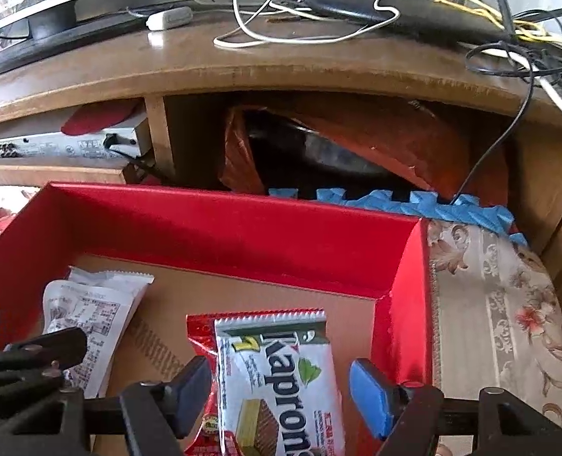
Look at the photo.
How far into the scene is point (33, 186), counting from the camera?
34.0 cm.
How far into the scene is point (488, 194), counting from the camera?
39.7 cm.
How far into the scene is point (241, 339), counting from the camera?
13.7 cm.
